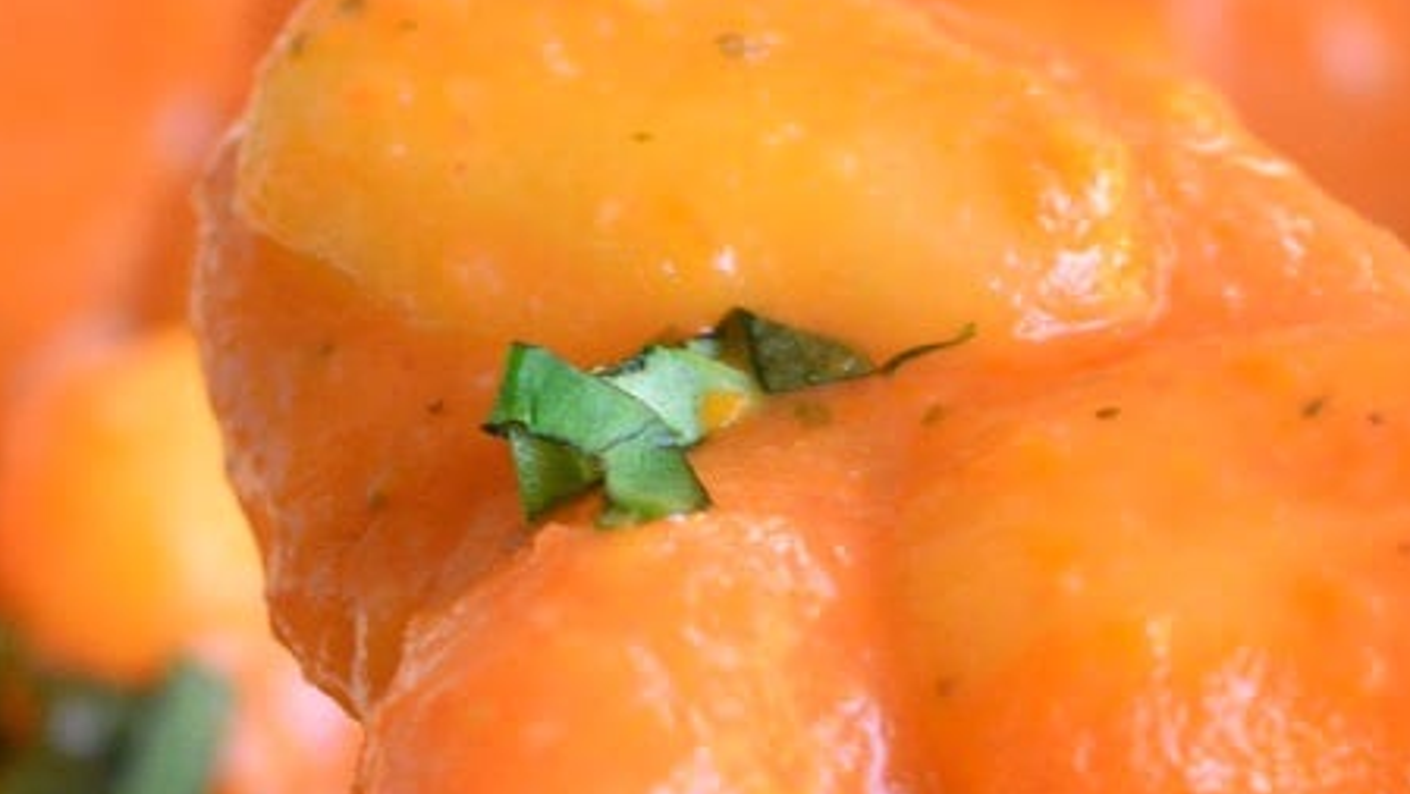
width of the green herb garnish at (654, 412) in inches? Number only.
=> 0.2
How long is the green herb garnish at (654, 412) please in inches? Number only.
=> 0.6
